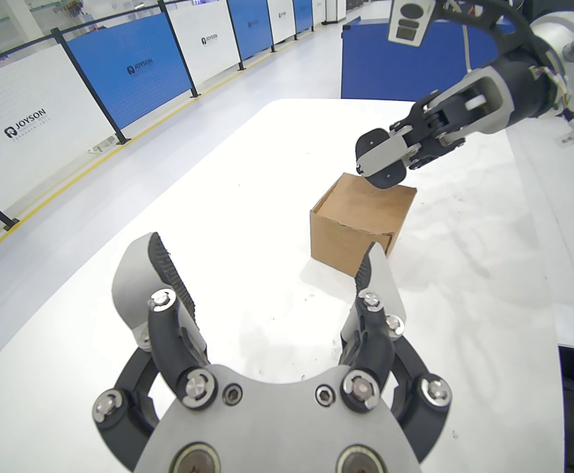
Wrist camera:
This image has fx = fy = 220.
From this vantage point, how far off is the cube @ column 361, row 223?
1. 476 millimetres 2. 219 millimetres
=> 2.
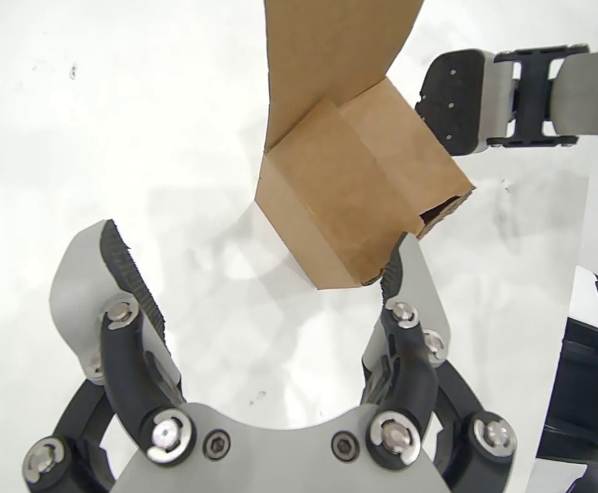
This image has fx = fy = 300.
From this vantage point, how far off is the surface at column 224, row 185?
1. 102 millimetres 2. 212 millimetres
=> 2.
